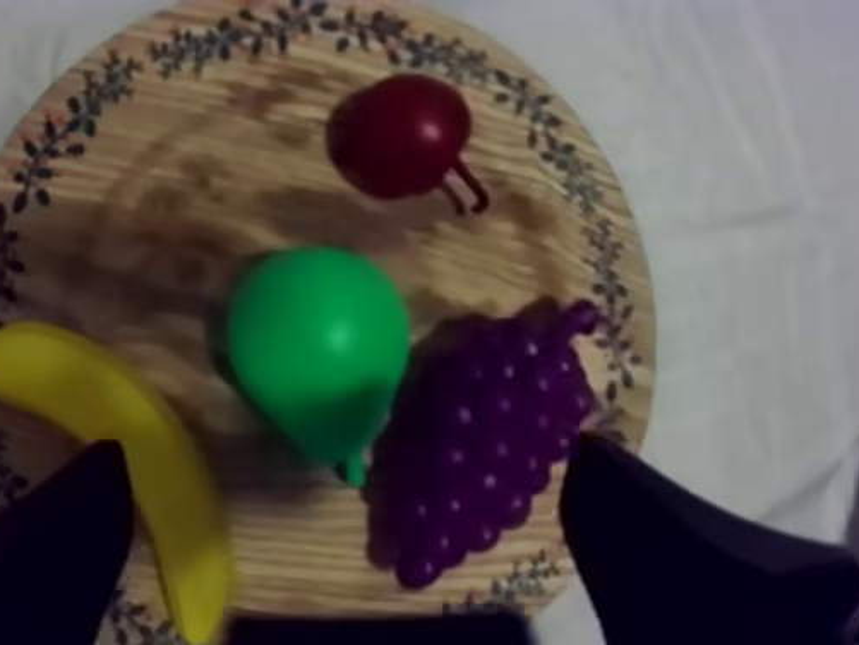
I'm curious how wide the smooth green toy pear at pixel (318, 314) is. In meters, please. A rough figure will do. 0.06 m
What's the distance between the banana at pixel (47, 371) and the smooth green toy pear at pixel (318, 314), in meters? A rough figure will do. 0.10 m
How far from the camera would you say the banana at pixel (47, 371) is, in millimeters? 229 mm
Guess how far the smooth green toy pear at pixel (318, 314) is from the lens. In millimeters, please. 225 mm
